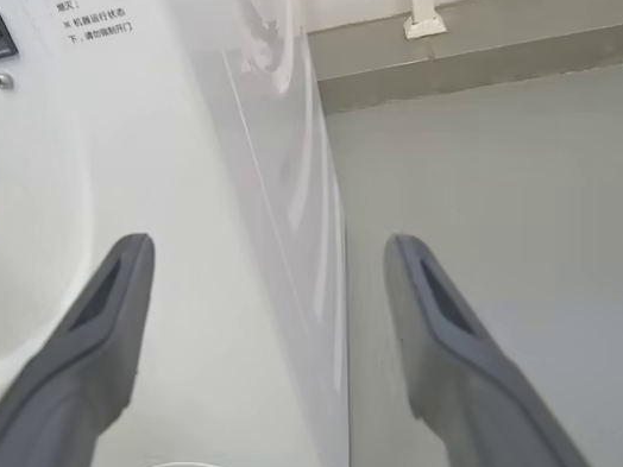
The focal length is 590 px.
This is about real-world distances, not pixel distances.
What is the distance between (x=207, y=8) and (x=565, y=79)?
0.870 m

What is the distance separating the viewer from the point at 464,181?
833 mm

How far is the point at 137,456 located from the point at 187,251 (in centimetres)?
21.1

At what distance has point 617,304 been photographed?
63.7 cm

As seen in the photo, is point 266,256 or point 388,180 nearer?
point 266,256

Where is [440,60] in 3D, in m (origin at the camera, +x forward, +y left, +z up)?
(0.969, -0.221, 0.292)

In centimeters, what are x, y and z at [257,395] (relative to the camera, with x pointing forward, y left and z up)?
(37.7, 3.4, -10.1)

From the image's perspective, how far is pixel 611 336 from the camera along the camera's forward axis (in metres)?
0.610

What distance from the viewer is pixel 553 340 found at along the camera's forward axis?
618mm

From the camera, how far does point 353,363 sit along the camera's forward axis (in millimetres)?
643

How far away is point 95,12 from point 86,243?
132mm

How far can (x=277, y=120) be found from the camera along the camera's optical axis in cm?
39.2

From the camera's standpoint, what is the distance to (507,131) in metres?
0.897

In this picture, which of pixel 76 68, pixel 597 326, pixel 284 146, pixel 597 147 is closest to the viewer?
pixel 76 68

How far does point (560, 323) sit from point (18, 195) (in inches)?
21.28

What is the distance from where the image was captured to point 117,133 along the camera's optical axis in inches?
10.09

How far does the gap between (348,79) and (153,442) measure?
0.729 metres

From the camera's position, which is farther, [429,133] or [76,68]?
[429,133]

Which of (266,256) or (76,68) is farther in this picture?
(266,256)

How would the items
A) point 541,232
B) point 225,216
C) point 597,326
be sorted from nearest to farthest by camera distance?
1. point 225,216
2. point 597,326
3. point 541,232

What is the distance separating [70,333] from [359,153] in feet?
2.881

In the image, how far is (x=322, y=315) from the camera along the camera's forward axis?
50.2 cm

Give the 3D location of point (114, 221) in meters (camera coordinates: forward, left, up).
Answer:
(0.289, 0.100, 0.005)
